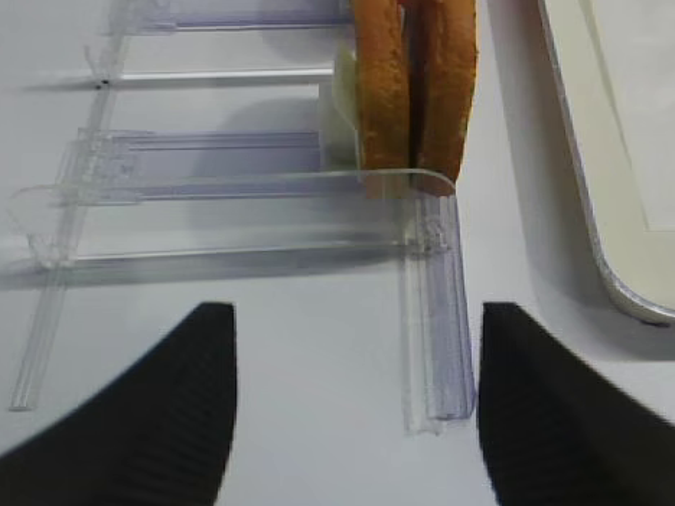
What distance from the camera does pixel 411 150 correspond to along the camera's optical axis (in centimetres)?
27.3

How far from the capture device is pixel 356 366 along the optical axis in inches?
11.53

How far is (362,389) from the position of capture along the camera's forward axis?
28.8 cm

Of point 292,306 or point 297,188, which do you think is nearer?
point 292,306

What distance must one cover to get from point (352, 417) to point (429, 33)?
149 mm

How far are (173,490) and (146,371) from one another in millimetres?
15

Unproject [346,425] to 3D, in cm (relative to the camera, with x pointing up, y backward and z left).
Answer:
(-6.7, -28.2, -0.4)

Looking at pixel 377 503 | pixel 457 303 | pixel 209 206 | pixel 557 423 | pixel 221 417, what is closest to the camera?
pixel 557 423

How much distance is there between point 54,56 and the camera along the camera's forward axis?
1.279 ft

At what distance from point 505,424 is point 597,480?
1.36 inches

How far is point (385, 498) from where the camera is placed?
26.8 cm

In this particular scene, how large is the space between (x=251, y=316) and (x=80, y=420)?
0.225m

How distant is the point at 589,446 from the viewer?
7.6 cm

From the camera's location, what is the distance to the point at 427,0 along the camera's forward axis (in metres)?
0.253

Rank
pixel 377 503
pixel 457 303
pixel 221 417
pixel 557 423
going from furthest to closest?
pixel 457 303 > pixel 377 503 > pixel 221 417 > pixel 557 423

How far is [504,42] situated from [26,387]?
0.284m

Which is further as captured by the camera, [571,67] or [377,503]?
[571,67]

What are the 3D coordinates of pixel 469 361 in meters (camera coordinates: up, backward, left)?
(-0.044, -0.291, -0.054)

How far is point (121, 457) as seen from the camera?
0.241 ft

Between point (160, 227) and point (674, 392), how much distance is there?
0.229 metres

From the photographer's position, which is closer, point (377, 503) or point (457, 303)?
point (377, 503)

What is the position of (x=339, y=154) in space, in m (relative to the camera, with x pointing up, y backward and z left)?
(0.047, -0.336, -0.001)

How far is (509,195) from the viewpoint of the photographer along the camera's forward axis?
0.328 meters
